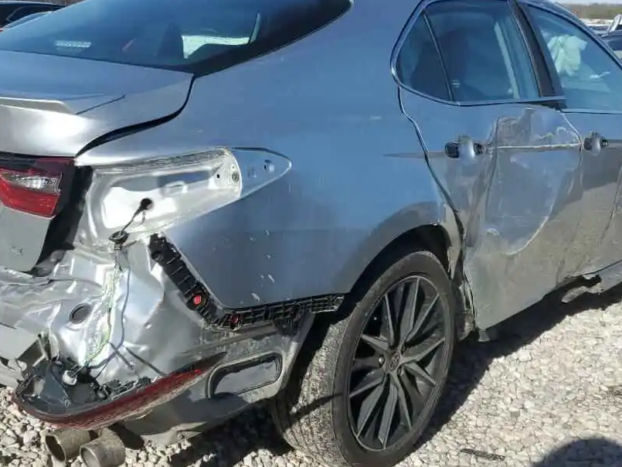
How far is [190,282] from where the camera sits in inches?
80.7

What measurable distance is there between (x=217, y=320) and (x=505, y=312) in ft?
5.68

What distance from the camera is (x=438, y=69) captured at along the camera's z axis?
10.0 ft

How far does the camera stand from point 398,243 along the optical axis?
276 cm

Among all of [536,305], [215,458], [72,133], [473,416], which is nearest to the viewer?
[72,133]

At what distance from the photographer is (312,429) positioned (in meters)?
2.66

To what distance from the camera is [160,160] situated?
2051 millimetres

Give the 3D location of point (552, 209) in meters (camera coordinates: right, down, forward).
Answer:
(1.02, -0.10, 3.52)

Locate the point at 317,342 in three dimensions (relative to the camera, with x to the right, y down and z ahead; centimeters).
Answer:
(2, 34, 254)

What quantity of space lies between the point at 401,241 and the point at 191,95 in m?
0.95

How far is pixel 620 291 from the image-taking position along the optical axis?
5.27 m

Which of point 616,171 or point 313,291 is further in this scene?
point 616,171

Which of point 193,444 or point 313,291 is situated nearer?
point 313,291

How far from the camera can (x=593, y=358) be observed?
417cm

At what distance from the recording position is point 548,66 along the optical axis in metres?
3.71

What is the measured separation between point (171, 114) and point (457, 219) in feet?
4.13

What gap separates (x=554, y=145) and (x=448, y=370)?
3.48 ft

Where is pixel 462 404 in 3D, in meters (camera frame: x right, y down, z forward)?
(0.64, 0.73, 3.57)

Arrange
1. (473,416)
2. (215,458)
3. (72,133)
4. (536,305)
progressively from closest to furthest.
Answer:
(72,133) < (215,458) < (473,416) < (536,305)

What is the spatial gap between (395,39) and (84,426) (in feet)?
5.55

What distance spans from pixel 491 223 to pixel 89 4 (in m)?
1.92

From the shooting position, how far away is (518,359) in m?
4.10

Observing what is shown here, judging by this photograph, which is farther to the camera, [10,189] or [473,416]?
[473,416]
